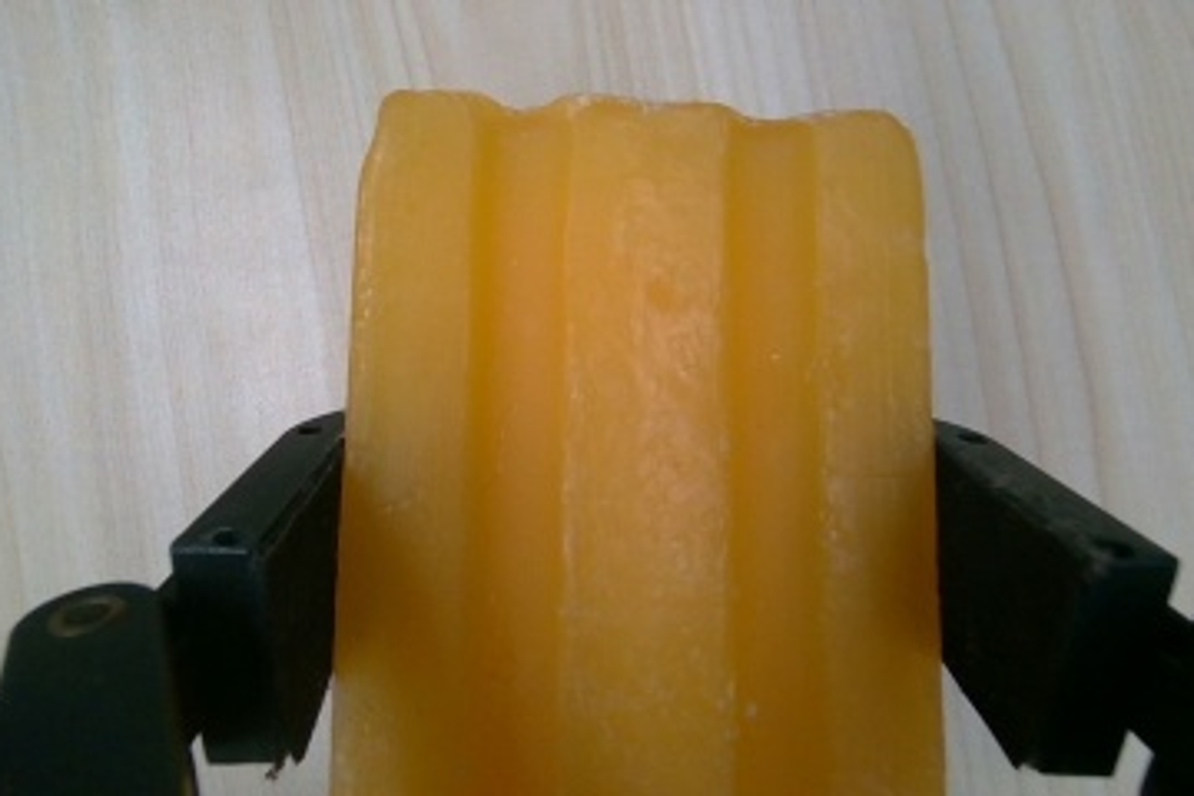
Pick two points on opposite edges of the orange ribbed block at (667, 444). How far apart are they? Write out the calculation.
Physical size ≈ 6.4 cm
Endpoints: (349, 444), (930, 444)
Apparent size = 930 − 349 = 581 px
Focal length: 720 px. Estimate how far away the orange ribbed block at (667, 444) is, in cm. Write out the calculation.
Depth = focal length × physical size ÷ apparent size = 720 × 6.4 ÷ 581 = 7.9 cm
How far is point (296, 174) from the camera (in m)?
0.180
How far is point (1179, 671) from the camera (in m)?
0.062
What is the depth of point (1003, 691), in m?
0.073
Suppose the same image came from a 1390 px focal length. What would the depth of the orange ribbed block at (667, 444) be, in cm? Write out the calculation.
Depth = focal length × physical size ÷ apparent size = 1390 × 6.4 ÷ 581 = 15.3 cm
